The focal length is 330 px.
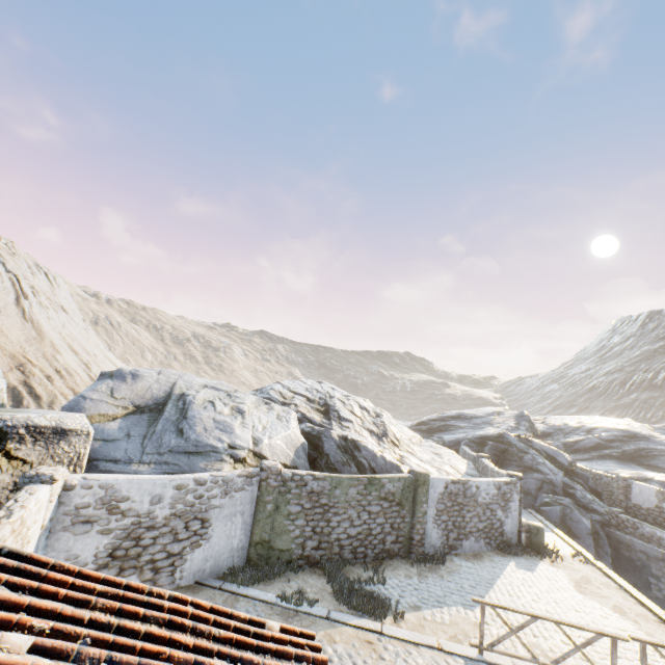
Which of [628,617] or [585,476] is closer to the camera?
[628,617]

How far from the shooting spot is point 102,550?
8.27 meters

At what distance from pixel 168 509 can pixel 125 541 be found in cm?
114

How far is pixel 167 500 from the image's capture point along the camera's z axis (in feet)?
30.4

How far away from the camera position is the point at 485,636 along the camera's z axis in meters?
8.99

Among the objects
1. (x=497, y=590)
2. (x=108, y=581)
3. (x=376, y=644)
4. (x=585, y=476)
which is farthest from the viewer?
(x=585, y=476)

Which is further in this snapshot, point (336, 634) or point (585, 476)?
point (585, 476)

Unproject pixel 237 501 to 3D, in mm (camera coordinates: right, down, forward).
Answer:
(-3005, 5336, 10508)

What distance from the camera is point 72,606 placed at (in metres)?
2.66

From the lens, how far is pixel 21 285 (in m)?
31.0

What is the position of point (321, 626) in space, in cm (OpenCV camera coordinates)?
(-28, 754, 854)

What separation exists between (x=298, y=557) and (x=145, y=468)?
5810 millimetres

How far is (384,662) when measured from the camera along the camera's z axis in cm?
764

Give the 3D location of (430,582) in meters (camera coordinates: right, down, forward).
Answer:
(3.36, 8.54, 11.37)

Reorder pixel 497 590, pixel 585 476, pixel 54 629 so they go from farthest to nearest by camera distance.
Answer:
pixel 585 476 > pixel 497 590 > pixel 54 629

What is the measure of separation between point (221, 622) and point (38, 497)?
20.1 feet

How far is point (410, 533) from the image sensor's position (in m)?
13.1

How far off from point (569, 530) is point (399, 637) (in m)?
18.1

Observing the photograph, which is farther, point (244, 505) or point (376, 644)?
point (244, 505)

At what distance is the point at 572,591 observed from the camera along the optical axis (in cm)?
1205

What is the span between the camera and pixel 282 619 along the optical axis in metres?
8.57

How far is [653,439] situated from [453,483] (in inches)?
1155

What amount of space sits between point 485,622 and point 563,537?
36.5 ft
